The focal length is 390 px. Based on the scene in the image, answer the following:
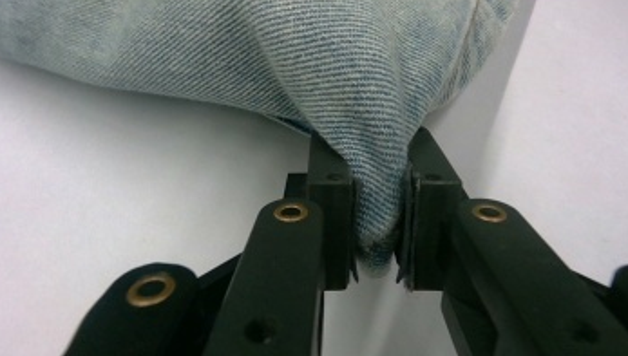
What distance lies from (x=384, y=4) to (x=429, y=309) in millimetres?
82

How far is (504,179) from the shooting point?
0.119 m

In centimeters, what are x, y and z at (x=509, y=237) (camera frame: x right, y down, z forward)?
(3.4, 1.1, 6.7)

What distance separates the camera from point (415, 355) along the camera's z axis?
3.98 inches

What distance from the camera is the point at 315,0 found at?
9.1cm

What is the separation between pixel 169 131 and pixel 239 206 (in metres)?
0.041

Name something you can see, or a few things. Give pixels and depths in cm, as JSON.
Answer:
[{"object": "denim", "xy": [317, 40], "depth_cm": 9.1}]

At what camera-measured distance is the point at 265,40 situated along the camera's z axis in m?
0.095

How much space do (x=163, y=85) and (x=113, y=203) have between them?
44mm

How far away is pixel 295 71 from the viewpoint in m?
0.095

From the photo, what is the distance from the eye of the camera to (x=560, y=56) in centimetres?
13.8

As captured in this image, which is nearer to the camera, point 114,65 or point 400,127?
point 400,127

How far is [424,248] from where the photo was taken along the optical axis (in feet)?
0.276

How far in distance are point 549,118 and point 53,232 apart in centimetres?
16.5

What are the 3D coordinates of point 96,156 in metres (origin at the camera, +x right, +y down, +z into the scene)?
(-0.074, -0.008, 0.138)

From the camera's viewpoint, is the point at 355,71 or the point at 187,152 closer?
the point at 355,71

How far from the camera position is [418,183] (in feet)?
0.269
